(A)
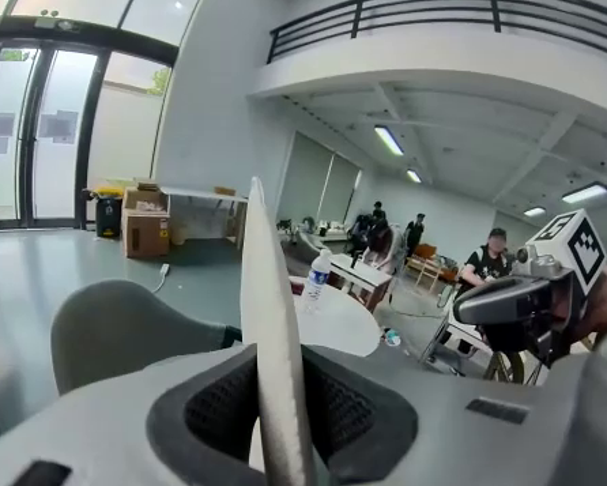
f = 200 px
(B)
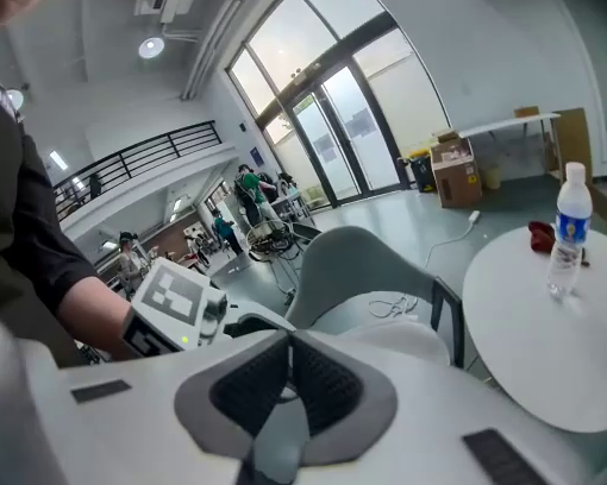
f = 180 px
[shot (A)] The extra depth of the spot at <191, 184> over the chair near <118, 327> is 2.37 meters.
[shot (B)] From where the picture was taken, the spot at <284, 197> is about 3.49 meters away.
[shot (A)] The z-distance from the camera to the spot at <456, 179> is 4.55 meters.
